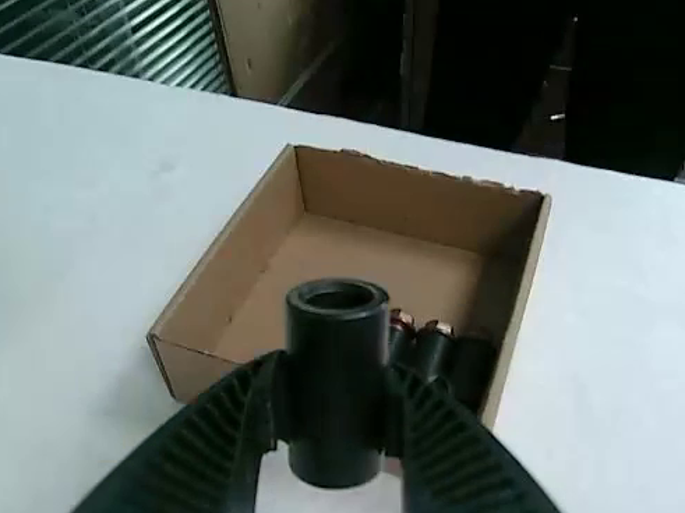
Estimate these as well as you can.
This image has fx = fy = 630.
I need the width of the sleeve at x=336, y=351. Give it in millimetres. About 20 mm
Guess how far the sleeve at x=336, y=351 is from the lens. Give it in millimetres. About 123 mm
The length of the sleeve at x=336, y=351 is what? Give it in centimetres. About 4.5 cm
